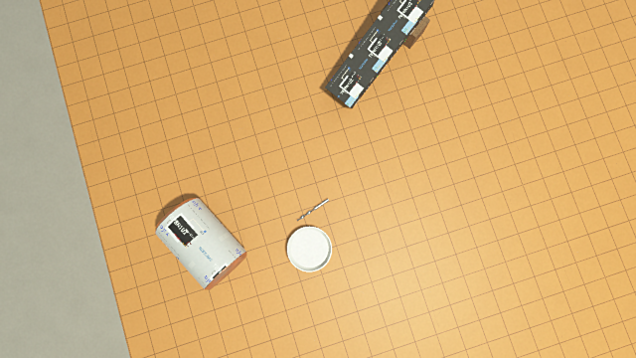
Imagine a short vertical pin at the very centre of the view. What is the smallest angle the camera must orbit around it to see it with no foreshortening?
83°

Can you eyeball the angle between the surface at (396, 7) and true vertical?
74°

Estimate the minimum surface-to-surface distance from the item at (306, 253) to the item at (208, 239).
2 inches

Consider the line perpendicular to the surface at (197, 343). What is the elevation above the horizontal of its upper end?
90°

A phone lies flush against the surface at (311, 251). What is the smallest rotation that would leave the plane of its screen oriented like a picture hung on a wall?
90°

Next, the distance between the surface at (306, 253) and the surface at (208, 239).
6 inches

